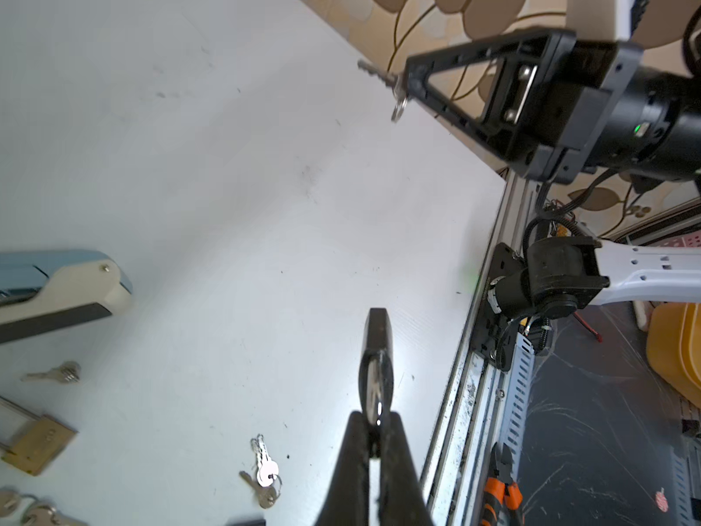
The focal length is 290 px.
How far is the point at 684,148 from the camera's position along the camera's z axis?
0.16m

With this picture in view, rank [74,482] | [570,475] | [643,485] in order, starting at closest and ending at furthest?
1. [74,482]
2. [570,475]
3. [643,485]

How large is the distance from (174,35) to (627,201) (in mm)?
819

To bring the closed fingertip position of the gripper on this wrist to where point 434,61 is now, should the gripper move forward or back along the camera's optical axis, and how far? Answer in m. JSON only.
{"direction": "forward", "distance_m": 0.071}

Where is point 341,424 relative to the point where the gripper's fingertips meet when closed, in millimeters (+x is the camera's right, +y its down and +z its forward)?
(-16, 111, 223)

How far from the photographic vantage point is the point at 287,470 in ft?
0.95

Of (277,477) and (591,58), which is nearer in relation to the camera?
(591,58)

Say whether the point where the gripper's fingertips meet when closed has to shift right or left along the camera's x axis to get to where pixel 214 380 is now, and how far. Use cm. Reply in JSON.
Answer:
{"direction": "left", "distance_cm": 13.7}

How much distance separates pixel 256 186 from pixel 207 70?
17.3cm

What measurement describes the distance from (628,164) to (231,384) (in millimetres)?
360

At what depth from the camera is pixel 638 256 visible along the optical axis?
30.6cm

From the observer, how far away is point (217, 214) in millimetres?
351

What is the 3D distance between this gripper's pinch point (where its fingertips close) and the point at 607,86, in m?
0.18

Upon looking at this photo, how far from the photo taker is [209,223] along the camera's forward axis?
0.34 metres

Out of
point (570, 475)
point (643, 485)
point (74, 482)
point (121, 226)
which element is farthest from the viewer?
point (643, 485)

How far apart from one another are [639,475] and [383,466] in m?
0.64

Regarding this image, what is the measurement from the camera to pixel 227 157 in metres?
0.38

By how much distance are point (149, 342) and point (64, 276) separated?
3.15 inches

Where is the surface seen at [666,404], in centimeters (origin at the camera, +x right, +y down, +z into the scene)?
(60.6, 25.3, 50.6)

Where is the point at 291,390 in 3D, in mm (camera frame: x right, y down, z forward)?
(-60, 125, 313)

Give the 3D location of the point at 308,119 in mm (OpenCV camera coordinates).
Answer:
(-61, -200, 444)

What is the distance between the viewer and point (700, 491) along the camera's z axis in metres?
0.46

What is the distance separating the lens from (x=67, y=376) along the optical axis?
26.2 cm

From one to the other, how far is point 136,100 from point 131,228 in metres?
0.15

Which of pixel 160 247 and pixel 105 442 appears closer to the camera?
pixel 105 442

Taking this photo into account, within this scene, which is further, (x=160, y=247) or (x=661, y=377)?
(x=661, y=377)

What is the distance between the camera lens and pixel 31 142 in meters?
0.32
